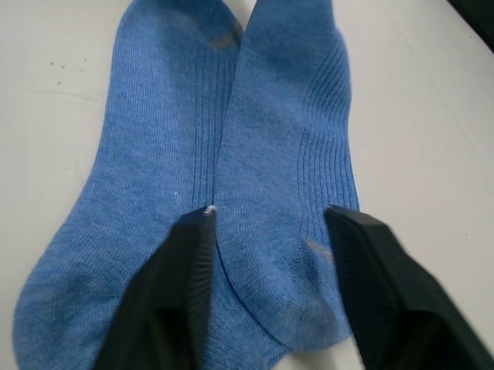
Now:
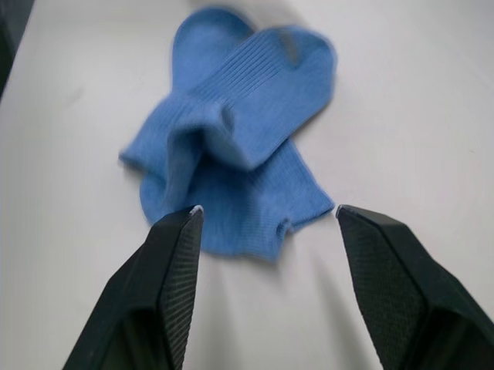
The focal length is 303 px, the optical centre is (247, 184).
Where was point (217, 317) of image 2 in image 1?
out of view
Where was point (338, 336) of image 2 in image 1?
out of view
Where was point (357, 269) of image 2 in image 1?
on the gripper
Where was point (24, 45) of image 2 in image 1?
out of view
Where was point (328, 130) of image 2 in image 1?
hidden
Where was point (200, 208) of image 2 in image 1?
on the gripper
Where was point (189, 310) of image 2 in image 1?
on the gripper
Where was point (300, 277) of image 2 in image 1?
out of view
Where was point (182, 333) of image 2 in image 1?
on the gripper
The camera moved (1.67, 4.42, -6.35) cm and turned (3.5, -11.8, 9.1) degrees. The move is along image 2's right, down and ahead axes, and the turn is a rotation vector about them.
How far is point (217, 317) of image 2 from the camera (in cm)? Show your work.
In image 1: out of view, so can't triangulate
Estimated depth ≈ 13.5 cm
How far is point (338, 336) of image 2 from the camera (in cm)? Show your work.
In image 1: out of view, so can't triangulate
Estimated depth ≈ 13.5 cm
